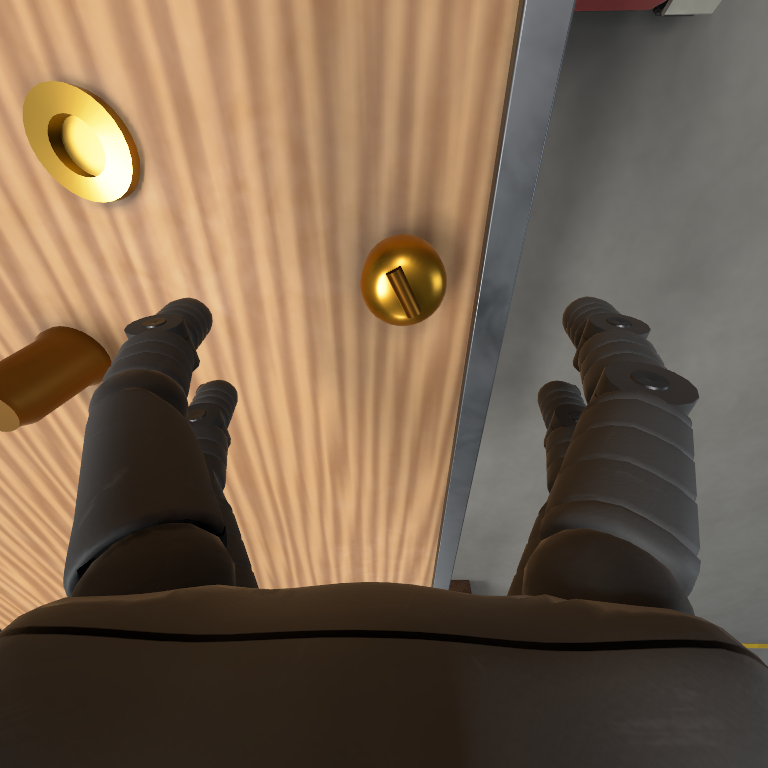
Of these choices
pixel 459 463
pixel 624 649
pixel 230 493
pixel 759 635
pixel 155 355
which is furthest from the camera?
pixel 759 635

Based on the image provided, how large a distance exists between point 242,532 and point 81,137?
48.6cm

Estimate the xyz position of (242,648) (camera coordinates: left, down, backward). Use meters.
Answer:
(0.012, 0.023, -0.029)

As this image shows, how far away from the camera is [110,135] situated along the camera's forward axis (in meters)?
0.22

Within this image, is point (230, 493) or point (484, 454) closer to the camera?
point (230, 493)

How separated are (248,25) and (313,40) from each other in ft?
0.13

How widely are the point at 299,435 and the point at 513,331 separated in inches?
41.64

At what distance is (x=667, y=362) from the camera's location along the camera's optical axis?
1.30 m

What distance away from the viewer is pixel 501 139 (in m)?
0.22

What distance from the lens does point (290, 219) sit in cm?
26.1

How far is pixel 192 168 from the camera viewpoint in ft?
0.80

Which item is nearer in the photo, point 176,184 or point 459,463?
point 176,184

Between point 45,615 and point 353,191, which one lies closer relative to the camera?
point 45,615

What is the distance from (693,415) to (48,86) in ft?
6.64

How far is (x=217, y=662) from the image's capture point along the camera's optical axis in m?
0.03

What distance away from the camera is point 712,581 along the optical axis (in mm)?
2262

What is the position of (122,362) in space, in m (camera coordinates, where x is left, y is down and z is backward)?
(0.065, -0.005, -0.082)

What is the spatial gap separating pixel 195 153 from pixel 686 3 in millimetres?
1104

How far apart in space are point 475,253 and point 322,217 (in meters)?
0.13

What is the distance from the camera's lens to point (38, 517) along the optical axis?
493 mm

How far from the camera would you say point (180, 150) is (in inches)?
9.32

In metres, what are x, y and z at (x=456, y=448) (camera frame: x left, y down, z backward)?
(-0.085, 0.075, -0.386)

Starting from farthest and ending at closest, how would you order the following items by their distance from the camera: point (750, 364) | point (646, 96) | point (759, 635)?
1. point (759, 635)
2. point (750, 364)
3. point (646, 96)
